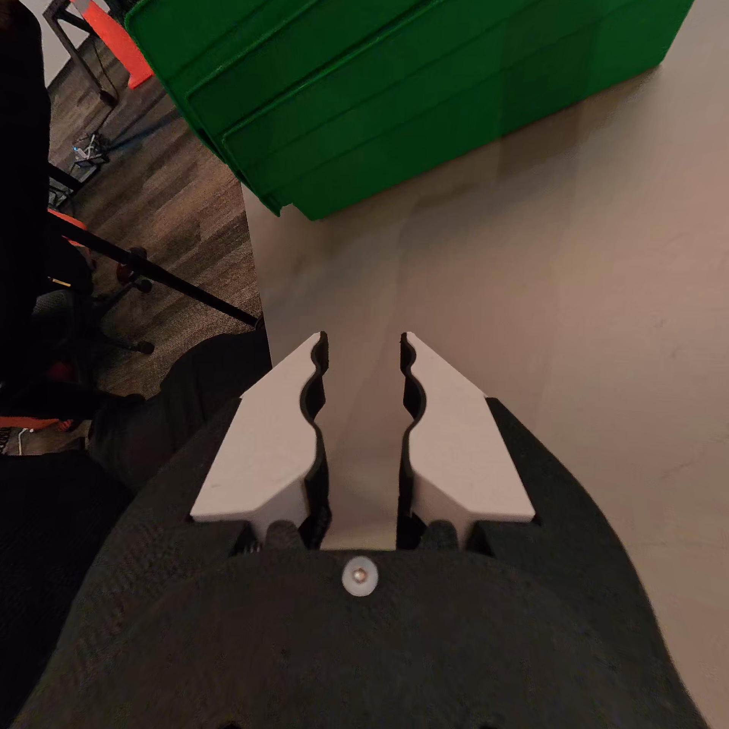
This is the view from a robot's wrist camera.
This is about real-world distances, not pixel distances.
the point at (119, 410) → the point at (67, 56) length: 212.2in
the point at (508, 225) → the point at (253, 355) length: 10.5in
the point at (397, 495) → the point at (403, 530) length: 0.8in
